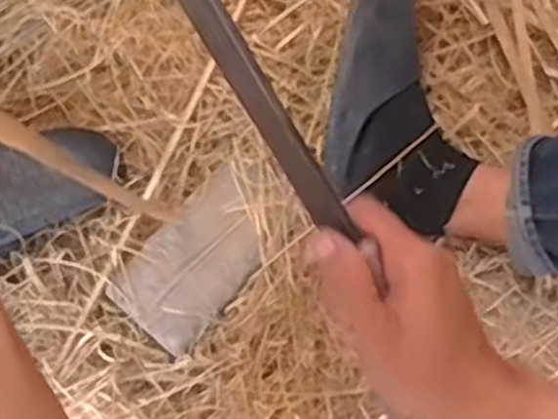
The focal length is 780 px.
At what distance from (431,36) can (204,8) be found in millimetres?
543

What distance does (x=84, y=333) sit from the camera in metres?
0.780

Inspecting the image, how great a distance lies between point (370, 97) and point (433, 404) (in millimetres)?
421

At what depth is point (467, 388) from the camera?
0.400 metres

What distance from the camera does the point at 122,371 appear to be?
30.64 inches

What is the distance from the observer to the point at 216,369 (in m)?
0.769

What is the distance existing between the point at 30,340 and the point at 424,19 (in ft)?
1.793

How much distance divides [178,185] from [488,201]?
0.324m

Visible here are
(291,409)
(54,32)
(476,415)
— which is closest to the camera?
(476,415)

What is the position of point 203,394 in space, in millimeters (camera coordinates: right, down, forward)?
(-75, 182, 766)

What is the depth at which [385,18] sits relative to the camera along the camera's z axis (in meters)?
0.736

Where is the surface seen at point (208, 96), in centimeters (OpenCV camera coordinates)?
(-7.6, -12.2, 84.4)

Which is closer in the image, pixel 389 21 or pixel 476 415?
pixel 476 415

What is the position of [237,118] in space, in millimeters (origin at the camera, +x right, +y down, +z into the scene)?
(-45, -98, 836)

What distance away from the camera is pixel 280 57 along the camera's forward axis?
0.864 meters

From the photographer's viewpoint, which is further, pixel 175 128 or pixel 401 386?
pixel 175 128

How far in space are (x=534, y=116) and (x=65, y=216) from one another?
51.4 cm

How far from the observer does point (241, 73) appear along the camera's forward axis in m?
0.387

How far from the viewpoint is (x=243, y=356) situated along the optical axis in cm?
76.3

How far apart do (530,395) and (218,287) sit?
1.491ft

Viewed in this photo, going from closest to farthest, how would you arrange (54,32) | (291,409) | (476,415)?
(476,415), (291,409), (54,32)

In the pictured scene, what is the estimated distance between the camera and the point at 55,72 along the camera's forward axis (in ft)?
3.011

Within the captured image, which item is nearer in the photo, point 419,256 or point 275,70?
point 419,256
